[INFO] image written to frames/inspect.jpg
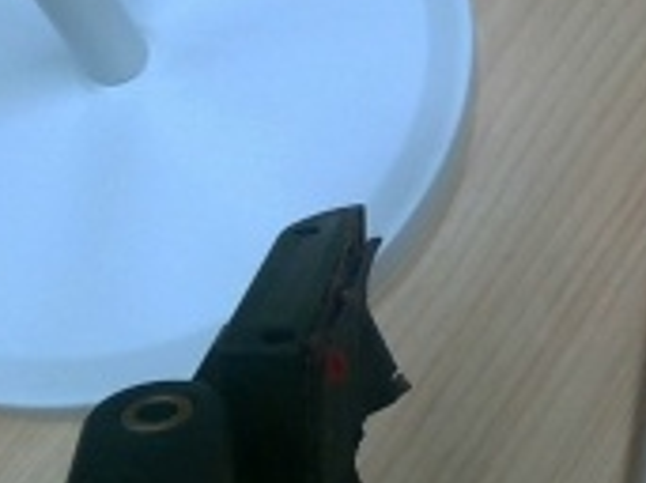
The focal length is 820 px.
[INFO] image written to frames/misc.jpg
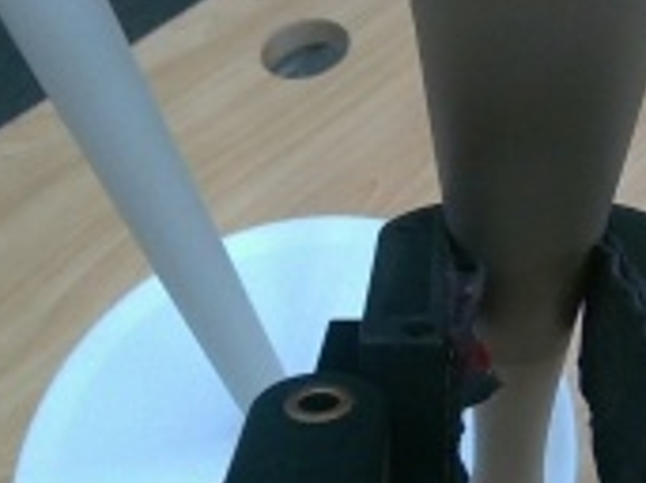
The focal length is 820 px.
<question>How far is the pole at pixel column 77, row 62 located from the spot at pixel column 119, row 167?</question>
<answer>30 millimetres.</answer>
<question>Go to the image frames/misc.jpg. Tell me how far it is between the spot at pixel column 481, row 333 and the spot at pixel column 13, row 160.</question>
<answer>400 millimetres.</answer>
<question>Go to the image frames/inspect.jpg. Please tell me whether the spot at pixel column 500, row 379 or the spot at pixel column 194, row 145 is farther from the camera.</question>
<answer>The spot at pixel column 194, row 145.</answer>
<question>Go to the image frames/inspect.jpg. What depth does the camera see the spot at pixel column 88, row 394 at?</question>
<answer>213 millimetres.</answer>
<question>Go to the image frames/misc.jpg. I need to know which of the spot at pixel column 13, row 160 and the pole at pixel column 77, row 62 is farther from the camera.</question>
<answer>The spot at pixel column 13, row 160.</answer>
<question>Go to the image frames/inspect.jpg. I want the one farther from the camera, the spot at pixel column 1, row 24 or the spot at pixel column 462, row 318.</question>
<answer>The spot at pixel column 1, row 24.</answer>
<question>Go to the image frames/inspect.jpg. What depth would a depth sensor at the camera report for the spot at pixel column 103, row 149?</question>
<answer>246 millimetres.</answer>
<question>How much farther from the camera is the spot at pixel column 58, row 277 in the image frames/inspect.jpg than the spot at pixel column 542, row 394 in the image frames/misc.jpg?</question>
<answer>114 millimetres.</answer>
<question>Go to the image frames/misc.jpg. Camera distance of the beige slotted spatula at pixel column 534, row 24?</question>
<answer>65 millimetres.</answer>
